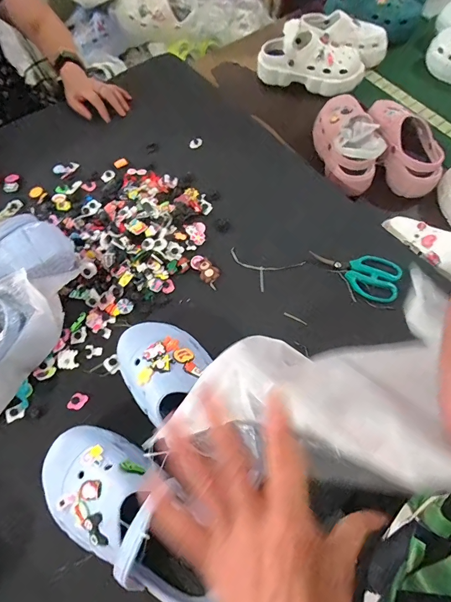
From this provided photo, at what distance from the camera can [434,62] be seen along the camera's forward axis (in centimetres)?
101.3

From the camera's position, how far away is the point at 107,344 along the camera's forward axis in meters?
0.573

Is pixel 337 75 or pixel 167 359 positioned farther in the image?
pixel 337 75

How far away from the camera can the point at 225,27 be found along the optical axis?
1.221 metres

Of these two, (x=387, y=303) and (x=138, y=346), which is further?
(x=387, y=303)

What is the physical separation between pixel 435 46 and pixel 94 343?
3.997 ft

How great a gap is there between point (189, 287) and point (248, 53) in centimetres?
84.6

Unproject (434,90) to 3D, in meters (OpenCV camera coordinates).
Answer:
(0.598, -0.603, 1.050)

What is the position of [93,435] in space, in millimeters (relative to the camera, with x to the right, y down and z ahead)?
(-162, 165, 446)

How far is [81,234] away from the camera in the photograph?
25.09 inches

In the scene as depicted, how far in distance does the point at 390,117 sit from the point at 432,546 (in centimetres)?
85.7

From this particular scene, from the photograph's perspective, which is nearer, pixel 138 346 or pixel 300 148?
pixel 138 346

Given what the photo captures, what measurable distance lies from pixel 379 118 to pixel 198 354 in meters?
0.708

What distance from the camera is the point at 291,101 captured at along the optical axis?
103.4 cm

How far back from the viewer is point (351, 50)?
0.976 metres

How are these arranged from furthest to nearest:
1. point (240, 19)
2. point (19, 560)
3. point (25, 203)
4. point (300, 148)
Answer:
point (240, 19)
point (300, 148)
point (25, 203)
point (19, 560)

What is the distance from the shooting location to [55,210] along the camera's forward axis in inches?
27.37

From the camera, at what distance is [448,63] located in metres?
0.984

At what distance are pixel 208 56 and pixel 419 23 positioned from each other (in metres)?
0.673

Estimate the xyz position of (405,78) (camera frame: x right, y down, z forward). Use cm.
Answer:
(51.6, -63.5, 104.8)

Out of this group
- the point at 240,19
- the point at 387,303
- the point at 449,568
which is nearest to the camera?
the point at 449,568

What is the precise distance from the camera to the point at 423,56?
1.062 m

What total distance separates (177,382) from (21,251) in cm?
30.4
